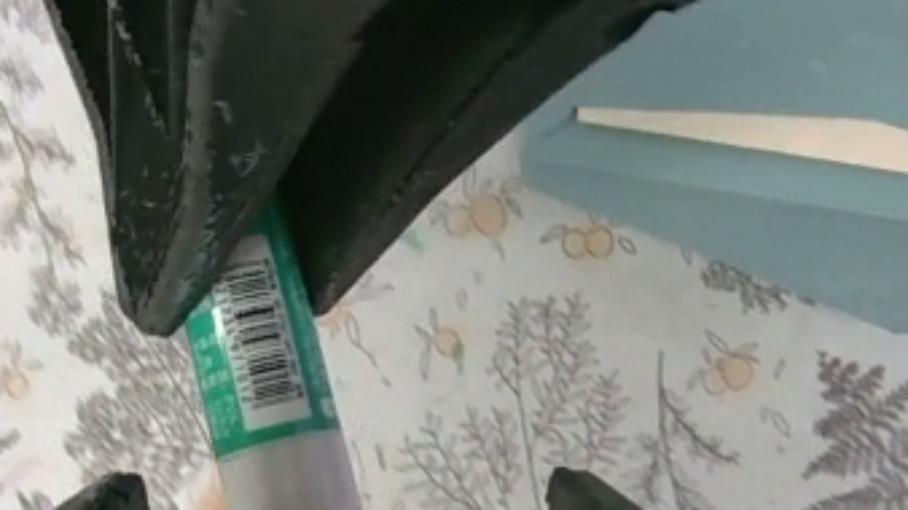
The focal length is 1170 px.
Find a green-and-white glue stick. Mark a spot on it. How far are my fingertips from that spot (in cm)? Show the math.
Where the fingertips would meet: pixel (345, 500), depth ≈ 14.9 cm
Green-and-white glue stick: pixel (267, 390), depth ≈ 16.5 cm
Forward = object depth - fingertip depth = 16.5 - 14.9 = 1.6 cm
Right of the fingertips ≈ -1.1 cm
Down from the fingertips ≈ -1.3 cm
Distance = sqrt(forward^2 + right^2 + down^2) = sqrt(1.6^2 + (-1.1)^2 + (-1.3)^2) = 2.3 cm
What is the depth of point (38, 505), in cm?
37.7
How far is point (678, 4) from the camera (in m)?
0.130
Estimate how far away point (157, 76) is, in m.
0.145
